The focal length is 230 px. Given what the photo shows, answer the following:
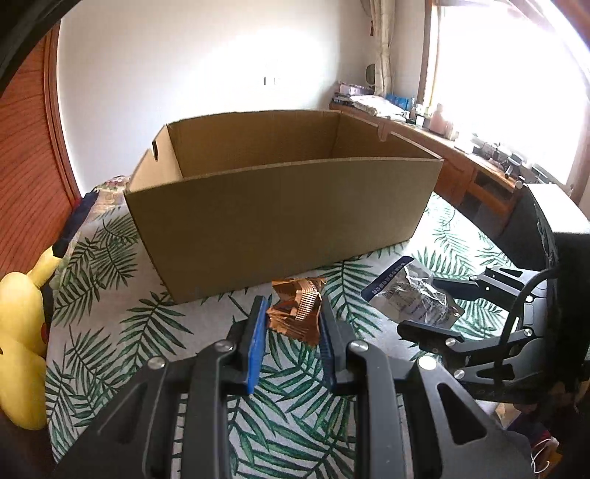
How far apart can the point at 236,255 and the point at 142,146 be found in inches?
78.21

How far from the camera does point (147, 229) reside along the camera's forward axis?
0.129 m

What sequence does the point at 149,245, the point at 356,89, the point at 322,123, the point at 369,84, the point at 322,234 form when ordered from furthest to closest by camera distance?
the point at 369,84, the point at 356,89, the point at 322,123, the point at 322,234, the point at 149,245

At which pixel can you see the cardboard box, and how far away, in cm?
(280, 206), 16.1 cm

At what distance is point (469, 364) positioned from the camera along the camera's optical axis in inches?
3.67

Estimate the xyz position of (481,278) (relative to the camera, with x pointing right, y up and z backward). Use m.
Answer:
(0.167, -0.030, -0.148)

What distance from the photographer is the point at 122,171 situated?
4.968 feet

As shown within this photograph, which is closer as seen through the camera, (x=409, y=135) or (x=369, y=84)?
(x=409, y=135)

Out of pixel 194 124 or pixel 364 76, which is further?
pixel 364 76

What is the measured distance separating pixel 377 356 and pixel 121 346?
21.0 cm

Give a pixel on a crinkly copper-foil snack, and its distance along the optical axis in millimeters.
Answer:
(299, 308), 109 millimeters

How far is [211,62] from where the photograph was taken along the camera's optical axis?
4.207ft

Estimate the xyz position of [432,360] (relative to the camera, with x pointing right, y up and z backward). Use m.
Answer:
(0.052, -0.043, -0.065)

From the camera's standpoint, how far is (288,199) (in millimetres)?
159

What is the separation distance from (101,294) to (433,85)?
2.223 meters

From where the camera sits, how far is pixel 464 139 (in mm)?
989

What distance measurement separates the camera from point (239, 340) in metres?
0.084

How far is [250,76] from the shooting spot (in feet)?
4.892

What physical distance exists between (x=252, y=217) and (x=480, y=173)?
1.310m
